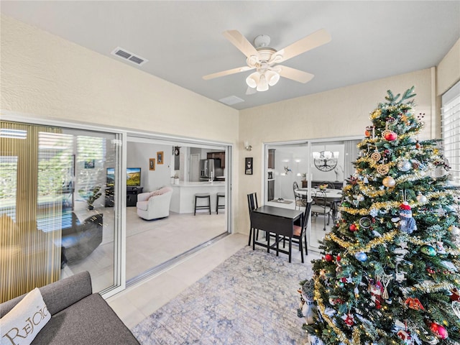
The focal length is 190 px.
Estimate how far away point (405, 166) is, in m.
1.174
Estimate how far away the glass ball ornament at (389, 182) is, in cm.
118.6
